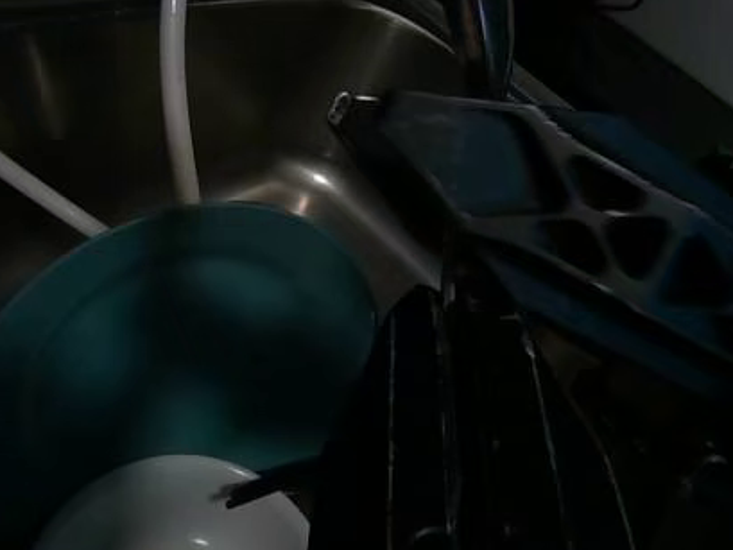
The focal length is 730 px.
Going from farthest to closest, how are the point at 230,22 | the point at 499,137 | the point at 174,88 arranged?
1. the point at 230,22
2. the point at 174,88
3. the point at 499,137

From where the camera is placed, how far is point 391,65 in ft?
1.780

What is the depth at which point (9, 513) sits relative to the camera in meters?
0.331

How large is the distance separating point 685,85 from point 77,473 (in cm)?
57.2

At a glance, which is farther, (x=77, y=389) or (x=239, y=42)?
(x=239, y=42)

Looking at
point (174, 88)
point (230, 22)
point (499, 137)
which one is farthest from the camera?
point (230, 22)

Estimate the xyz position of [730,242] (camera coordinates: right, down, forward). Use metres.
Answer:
(0.047, -0.004, 0.093)

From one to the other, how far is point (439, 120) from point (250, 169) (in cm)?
47.9

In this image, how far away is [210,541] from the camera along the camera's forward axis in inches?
14.38

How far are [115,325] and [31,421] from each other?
53 millimetres

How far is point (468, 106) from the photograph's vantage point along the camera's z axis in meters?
0.089

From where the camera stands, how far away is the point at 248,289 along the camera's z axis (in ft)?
1.217

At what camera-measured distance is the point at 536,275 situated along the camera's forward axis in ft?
0.305

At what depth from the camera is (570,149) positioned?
0.297 ft

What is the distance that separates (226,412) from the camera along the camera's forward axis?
39.4cm

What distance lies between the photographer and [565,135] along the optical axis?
0.091m

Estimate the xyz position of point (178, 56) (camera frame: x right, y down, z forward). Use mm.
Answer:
(-78, -91, 297)

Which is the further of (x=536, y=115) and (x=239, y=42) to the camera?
(x=239, y=42)

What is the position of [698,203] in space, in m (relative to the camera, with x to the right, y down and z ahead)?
(0.043, -0.009, 0.092)

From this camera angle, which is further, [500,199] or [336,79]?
[336,79]

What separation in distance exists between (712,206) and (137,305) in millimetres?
291

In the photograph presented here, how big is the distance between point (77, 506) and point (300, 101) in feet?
1.051

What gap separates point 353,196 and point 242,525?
11.60 inches
